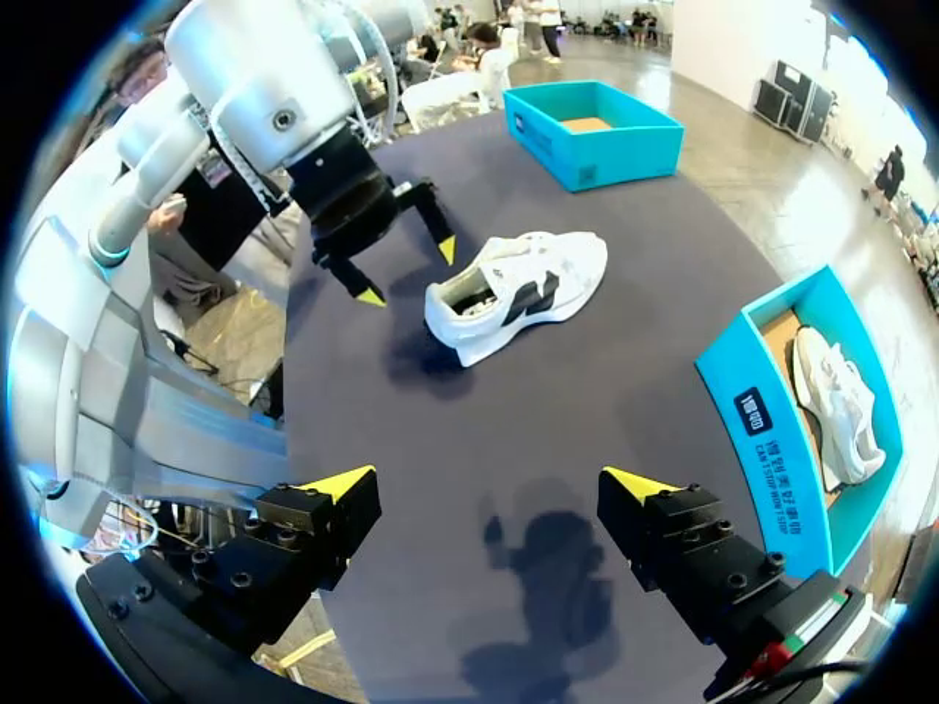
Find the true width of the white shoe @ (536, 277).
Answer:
12.7 centimetres
